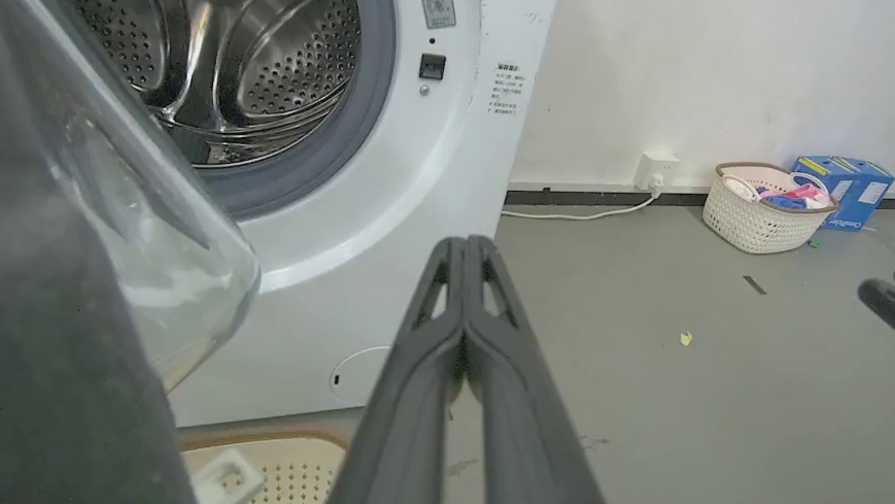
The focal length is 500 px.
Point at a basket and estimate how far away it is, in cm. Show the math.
Location: (766, 229)
Endpoints: (709, 195), (821, 224)
Apparent size = √((821 − 709)² + (224 − 195)²) = 116 px
Real size ≈ 27.9 cm
Depth = focal length × real size / apparent size = 500 × 27.9 / 116 = 120.3 cm
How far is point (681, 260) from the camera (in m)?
1.170
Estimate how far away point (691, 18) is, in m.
1.068
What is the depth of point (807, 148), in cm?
138.3
